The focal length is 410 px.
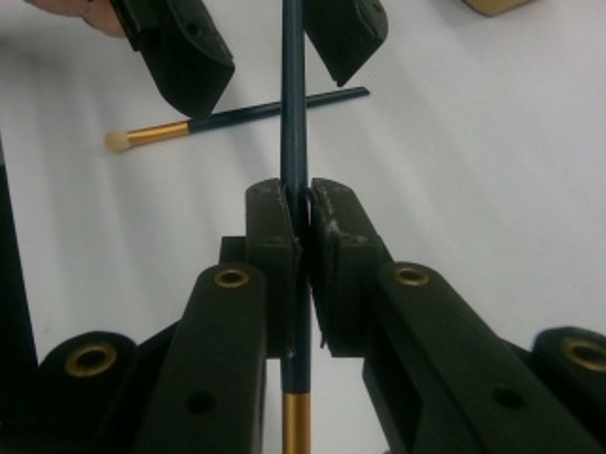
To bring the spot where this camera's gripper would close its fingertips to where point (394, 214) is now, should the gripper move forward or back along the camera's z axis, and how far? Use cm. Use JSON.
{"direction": "forward", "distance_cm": 10.5}

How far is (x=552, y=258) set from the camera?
0.697 ft

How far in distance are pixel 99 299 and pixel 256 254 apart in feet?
0.490

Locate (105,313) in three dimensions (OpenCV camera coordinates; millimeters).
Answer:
(-96, 42, 191)

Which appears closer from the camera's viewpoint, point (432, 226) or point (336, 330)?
point (336, 330)

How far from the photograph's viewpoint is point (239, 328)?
0.204 ft

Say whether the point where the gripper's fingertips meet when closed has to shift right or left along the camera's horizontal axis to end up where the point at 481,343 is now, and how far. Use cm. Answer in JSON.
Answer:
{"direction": "right", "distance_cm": 2.7}

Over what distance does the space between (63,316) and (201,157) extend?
0.109 metres

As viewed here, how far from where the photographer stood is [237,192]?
22.1 cm

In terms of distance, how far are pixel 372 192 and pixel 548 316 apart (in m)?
0.101

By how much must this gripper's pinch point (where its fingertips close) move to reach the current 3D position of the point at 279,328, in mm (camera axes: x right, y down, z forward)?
(-4, 12, -30)

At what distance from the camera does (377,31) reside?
14.8 centimetres

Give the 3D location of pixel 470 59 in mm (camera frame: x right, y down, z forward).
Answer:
(102, -103, 261)

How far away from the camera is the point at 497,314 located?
0.656ft

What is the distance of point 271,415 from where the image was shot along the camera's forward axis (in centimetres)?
17.7

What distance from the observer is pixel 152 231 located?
0.685ft

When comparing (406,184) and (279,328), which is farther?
(406,184)

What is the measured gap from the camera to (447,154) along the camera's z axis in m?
0.234

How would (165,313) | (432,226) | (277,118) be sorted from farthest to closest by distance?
1. (277,118)
2. (432,226)
3. (165,313)

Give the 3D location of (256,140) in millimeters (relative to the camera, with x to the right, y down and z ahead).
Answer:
(-27, -49, 233)

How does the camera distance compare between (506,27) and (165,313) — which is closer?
(165,313)

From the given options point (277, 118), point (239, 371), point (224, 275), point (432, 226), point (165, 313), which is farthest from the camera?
point (277, 118)

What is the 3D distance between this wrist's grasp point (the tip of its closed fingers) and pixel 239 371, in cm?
6.0

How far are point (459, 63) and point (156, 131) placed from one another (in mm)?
187

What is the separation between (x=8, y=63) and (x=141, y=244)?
165 mm

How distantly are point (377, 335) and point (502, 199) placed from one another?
0.582 feet

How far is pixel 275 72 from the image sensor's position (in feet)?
0.828
